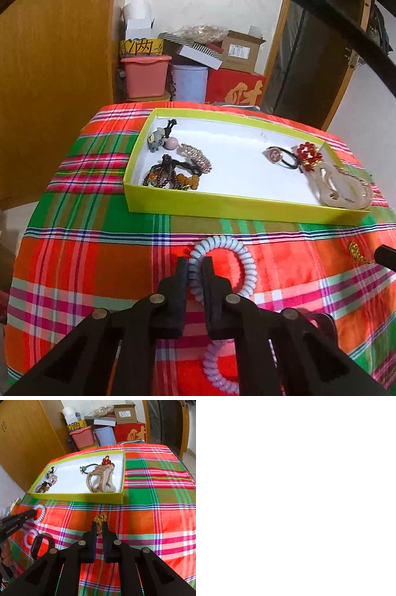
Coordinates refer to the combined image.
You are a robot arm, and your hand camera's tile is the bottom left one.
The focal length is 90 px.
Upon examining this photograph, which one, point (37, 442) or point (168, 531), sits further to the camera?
point (37, 442)

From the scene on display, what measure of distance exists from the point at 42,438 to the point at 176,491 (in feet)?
2.743

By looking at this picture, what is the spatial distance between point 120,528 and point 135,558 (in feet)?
0.257

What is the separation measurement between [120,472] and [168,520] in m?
0.151

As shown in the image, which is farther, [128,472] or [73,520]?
[128,472]

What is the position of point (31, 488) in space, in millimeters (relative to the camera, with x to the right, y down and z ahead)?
(-217, -32, 247)

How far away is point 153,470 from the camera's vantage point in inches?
7.56

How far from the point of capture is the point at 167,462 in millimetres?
197

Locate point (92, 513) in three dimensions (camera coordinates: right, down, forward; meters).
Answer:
(-0.010, 0.029, 0.169)

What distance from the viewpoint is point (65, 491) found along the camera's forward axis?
8.97 inches

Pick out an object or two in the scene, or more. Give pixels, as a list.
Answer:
- gold chain trinket (101, 517)

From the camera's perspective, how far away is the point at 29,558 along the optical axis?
0.135 meters

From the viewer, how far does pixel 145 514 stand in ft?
0.454

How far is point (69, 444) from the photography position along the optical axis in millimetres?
730

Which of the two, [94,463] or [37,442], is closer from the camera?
[94,463]

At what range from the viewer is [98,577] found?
0.098m

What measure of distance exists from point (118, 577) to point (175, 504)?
6.23 inches

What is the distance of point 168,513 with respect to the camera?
125mm
